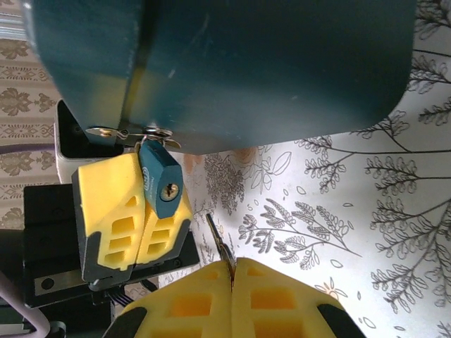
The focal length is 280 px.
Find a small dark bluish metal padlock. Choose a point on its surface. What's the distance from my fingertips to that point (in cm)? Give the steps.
Where the fingertips would meet: pixel (231, 273), depth: about 9.3 cm
Small dark bluish metal padlock: pixel (161, 181), depth: about 10.4 cm
Ahead = object depth - fingertip depth = 10.4 - 9.3 = 1.1 cm
Right of the fingertips: about -2.6 cm
Down from the fingertips: about -3.1 cm
Straight-line distance = sqrt(ahead^2 + right^2 + down^2) = sqrt(1.1^2 + (-2.6)^2 + (-3.1)^2) = 4.2 cm
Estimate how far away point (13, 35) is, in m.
0.656
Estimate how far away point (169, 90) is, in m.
0.058
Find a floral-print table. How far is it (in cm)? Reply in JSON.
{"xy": [353, 211], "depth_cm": 10.8}
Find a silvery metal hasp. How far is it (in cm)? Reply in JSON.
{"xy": [133, 133], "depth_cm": 11.3}
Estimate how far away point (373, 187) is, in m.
0.099
